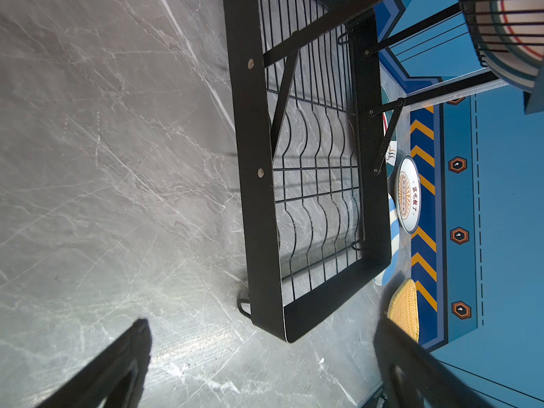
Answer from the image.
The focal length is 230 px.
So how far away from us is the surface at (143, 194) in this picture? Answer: 20.0 centimetres
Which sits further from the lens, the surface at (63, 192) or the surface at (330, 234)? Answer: the surface at (330, 234)
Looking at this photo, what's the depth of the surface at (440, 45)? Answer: 57.4 centimetres
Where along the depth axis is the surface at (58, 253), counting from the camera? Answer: 16.1 centimetres
